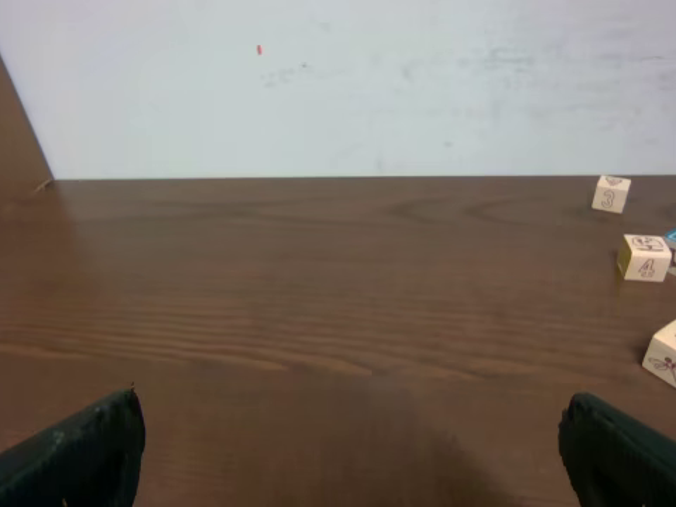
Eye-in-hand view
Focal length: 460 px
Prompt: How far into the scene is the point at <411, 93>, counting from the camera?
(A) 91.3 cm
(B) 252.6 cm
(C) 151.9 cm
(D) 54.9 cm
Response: D

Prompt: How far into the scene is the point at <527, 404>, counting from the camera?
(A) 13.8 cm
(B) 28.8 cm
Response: B

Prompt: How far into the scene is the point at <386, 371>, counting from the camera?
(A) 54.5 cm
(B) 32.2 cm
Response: B

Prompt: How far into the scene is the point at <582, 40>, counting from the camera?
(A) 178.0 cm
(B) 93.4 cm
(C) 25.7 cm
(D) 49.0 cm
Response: D

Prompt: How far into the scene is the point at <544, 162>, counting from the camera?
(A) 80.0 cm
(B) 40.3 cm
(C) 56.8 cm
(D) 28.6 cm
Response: C

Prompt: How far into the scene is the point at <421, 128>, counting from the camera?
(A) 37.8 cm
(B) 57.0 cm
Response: B

